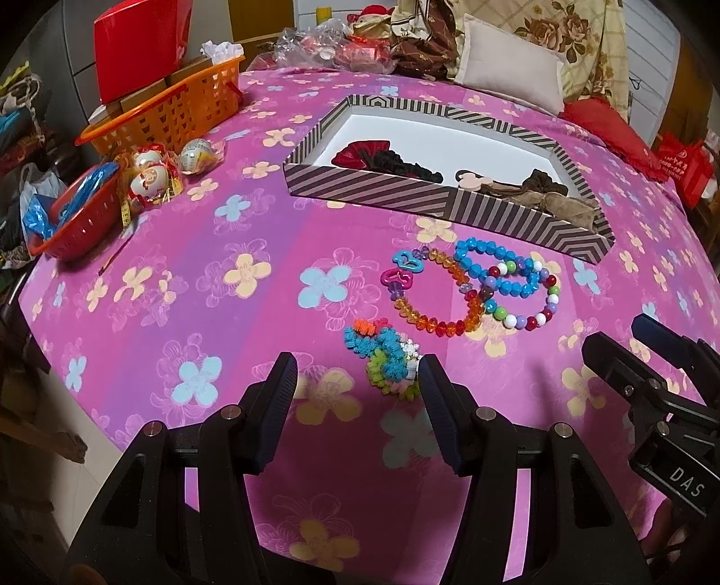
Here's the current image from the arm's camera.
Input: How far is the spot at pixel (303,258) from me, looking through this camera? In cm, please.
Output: 20.7
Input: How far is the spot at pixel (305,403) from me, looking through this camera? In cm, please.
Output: 14.9
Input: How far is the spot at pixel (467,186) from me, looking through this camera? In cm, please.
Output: 24.5
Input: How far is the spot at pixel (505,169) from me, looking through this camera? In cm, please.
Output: 28.5
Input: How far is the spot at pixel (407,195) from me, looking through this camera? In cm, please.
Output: 21.7
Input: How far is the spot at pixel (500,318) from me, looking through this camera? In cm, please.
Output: 17.3
